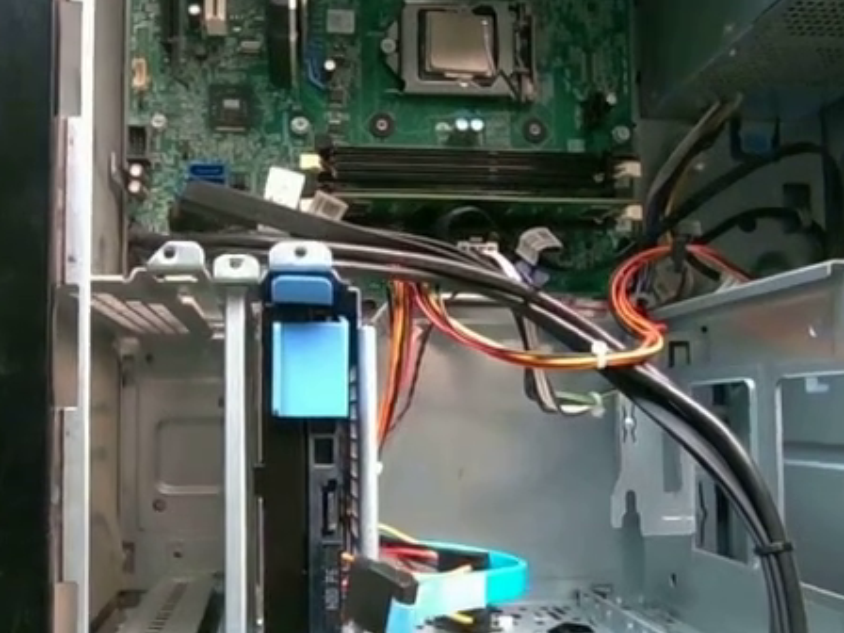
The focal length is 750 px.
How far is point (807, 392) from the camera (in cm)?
24.4
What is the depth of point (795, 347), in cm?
25.0
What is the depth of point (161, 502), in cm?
35.2
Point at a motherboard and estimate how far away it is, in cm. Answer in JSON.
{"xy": [394, 72], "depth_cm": 35.5}
